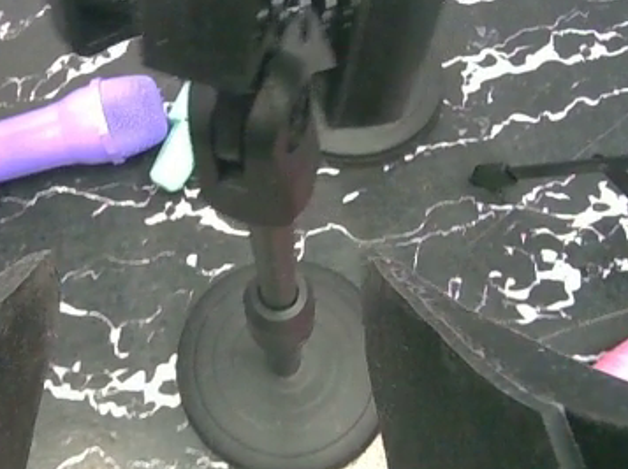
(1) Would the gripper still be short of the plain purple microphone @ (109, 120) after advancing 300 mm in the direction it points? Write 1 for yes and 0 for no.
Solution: 0
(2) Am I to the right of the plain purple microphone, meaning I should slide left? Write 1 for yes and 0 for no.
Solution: 1
